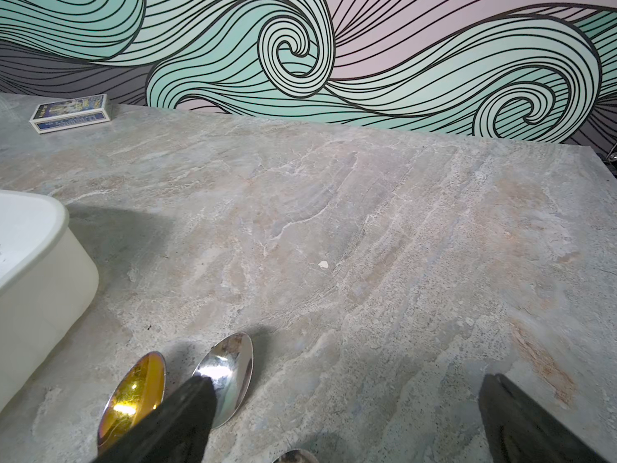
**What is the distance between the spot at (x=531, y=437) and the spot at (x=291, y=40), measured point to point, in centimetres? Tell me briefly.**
The distance separating the spot at (x=531, y=437) and the spot at (x=291, y=40) is roughly 45.3 centimetres.

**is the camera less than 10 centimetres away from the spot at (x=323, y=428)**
no

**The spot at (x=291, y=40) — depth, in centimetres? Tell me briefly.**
From where the picture was taken, the spot at (x=291, y=40) is about 39.6 centimetres away.

